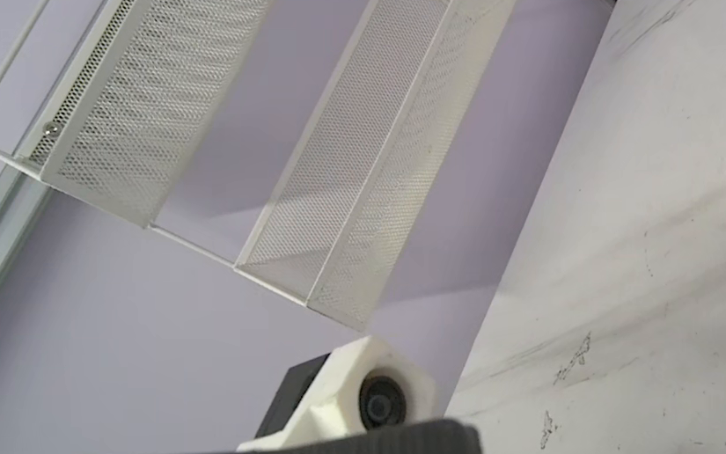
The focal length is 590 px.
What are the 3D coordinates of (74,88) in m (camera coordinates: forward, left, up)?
(0.549, 0.214, 0.097)

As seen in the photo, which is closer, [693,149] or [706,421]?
[706,421]

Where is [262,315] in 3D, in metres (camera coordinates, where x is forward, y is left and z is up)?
(0.589, 0.086, -0.080)

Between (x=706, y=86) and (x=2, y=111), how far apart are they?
0.540 m

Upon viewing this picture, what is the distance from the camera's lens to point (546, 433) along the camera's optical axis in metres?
0.415

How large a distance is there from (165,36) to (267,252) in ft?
0.612

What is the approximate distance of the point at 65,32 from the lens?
551 millimetres

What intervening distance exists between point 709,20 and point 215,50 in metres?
0.395

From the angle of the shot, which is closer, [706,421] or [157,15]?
[706,421]

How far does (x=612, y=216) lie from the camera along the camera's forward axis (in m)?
0.467

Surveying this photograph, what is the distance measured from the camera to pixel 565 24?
68.3 cm

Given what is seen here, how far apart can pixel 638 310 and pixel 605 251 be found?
8.1 cm

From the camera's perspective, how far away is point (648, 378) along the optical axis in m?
0.344

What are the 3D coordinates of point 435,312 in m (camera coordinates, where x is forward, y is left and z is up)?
(0.634, -0.081, -0.088)

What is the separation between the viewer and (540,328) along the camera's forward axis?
0.488m

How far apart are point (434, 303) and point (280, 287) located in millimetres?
189

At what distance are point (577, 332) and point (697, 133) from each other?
0.170 metres

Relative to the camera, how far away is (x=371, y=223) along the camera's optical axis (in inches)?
18.34

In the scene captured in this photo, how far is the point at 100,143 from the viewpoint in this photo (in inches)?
16.86

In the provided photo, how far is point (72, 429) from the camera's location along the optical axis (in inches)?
21.71
